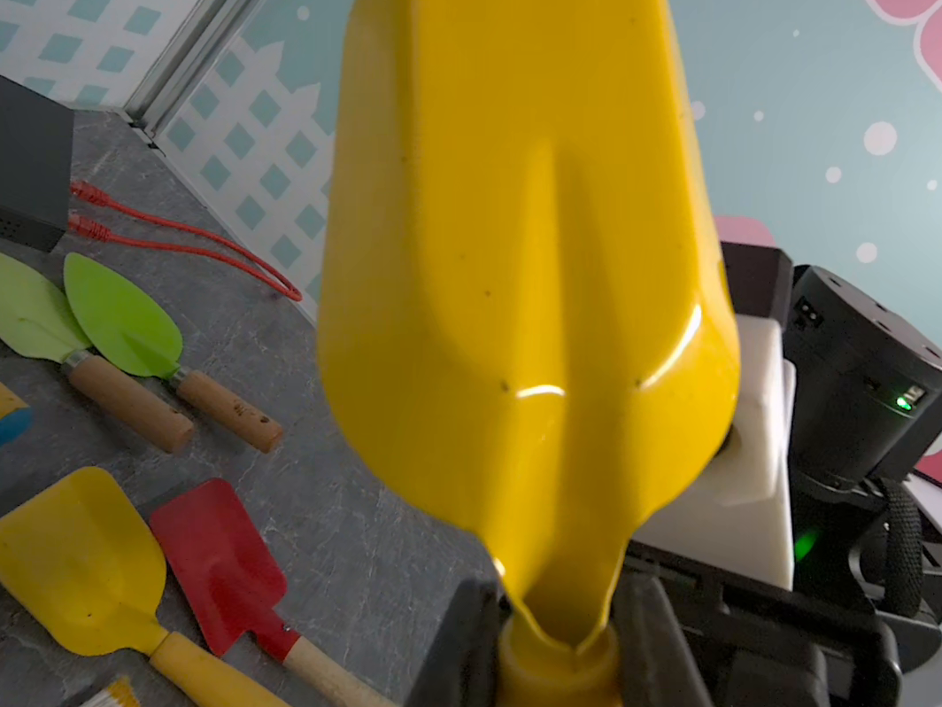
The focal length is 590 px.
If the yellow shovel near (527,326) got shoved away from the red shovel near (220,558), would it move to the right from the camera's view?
yes
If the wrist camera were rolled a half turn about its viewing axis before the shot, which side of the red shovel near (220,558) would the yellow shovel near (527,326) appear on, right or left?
left
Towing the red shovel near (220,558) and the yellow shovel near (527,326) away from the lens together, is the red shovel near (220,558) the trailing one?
no
